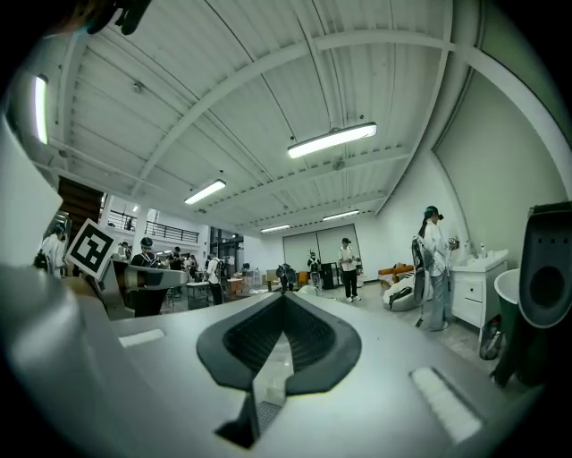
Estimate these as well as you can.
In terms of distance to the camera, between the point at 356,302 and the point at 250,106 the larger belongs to the point at 356,302.
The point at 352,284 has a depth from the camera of 307 cm.
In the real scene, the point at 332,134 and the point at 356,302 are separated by 352 cm, point to point.
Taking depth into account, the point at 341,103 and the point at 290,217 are 356 cm apart.
